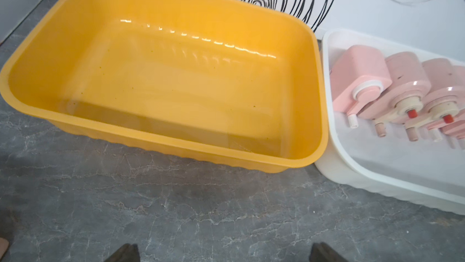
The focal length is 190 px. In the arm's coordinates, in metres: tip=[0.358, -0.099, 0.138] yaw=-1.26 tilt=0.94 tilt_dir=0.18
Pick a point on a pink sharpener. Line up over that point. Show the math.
Pink sharpener: pixel (360, 77)
Going straight down, the gripper lands at: (203, 247)
Error right in the image: about 0.203 m
Error up in the image: about 0.195 m
Image right, in the arm's axes = (cos(yaw), sin(yaw)) = (cos(-1.26), sin(-1.26)) = (0.306, -0.952)
Image up, in the arm's axes = (-sin(yaw), cos(yaw)) = (0.952, 0.306)
Move = error right * image right + error up * image up = 0.203 * (0.306, -0.952) + 0.195 * (0.952, 0.306) = (0.248, -0.134) m
Target = tip + move = (0.358, -0.099) + (0.248, -0.134) = (0.606, -0.233) m
Length of the move = sqrt(0.248^2 + (-0.134)^2) = 0.282 m
Lined up before the move (within 0.02 m)? 0.282 >= 0.02, so no
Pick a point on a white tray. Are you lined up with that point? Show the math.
White tray: pixel (424, 172)
Going straight down, the gripper lands at: (203, 247)
Error right in the image: about 0.351 m
Error up in the image: about 0.097 m
Image right, in the arm's axes = (cos(yaw), sin(yaw)) = (cos(-1.26), sin(-1.26)) = (0.306, -0.952)
Image up, in the arm's axes = (-sin(yaw), cos(yaw)) = (0.952, 0.306)
Move = error right * image right + error up * image up = 0.351 * (0.306, -0.952) + 0.097 * (0.952, 0.306) = (0.200, -0.304) m
Target = tip + move = (0.358, -0.099) + (0.200, -0.304) = (0.558, -0.403) m
Length of the move = sqrt(0.200^2 + (-0.304)^2) = 0.364 m
Lined up (within 0.02 m)? 0.364 >= 0.02, so no
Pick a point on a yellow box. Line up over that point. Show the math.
Yellow box: pixel (154, 65)
Going straight down, the gripper lands at: (203, 247)
Error right in the image: about -0.091 m
Error up in the image: about 0.248 m
Image right, in the arm's axes = (cos(yaw), sin(yaw)) = (cos(-1.26), sin(-1.26)) = (0.306, -0.952)
Image up, in the arm's axes = (-sin(yaw), cos(yaw)) = (0.952, 0.306)
Move = error right * image right + error up * image up = -0.091 * (0.306, -0.952) + 0.248 * (0.952, 0.306) = (0.208, 0.163) m
Target = tip + move = (0.358, -0.099) + (0.208, 0.163) = (0.566, 0.064) m
Length of the move = sqrt(0.208^2 + 0.163^2) = 0.264 m
Lined up before the move (within 0.02 m)? 0.264 >= 0.02, so no
